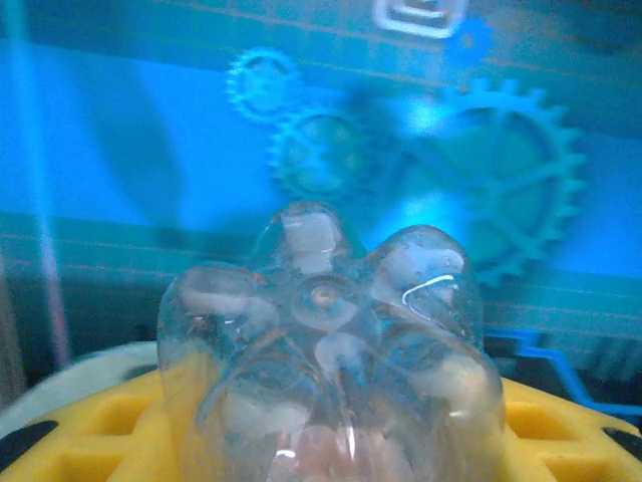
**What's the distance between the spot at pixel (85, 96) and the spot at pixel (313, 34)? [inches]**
10 inches.

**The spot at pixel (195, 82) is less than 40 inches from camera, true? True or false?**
True.

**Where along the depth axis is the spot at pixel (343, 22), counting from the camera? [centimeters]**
41 centimeters.

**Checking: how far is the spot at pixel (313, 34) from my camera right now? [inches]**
16 inches.

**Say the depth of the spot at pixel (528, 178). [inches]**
20 inches.

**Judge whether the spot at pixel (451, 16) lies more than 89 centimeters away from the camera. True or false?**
False.

